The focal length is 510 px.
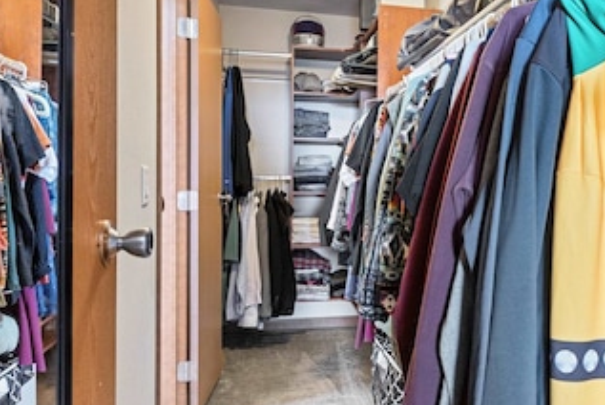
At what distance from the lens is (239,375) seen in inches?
119

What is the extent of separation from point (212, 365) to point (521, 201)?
7.48 ft

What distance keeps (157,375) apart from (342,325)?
206 centimetres

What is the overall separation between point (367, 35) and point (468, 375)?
2.68m

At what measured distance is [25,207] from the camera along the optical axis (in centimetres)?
80

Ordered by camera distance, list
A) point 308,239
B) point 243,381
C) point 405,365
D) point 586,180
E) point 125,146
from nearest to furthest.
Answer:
point 586,180, point 405,365, point 125,146, point 243,381, point 308,239

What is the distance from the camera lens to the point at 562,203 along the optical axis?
0.70 meters

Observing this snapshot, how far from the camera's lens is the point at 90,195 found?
98cm

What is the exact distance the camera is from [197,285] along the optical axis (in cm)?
241

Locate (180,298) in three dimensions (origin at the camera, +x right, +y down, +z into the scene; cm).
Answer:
(-49, 41, 238)

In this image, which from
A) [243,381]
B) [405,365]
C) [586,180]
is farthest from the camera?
[243,381]

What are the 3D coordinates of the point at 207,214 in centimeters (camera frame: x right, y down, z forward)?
(-40, 5, 253)

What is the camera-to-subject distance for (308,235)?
3.67 meters

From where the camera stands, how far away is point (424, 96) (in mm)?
1610

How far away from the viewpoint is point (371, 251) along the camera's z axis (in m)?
1.70

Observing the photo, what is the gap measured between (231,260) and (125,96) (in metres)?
1.89

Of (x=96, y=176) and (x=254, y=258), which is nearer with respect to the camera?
(x=96, y=176)

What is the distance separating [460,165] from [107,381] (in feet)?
2.61

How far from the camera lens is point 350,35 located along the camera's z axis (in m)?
3.97

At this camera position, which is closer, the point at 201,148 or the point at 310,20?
the point at 201,148

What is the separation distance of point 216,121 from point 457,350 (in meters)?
2.16

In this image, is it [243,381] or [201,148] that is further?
[243,381]

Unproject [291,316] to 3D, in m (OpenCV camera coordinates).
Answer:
(-0.04, 0.79, 3.69)
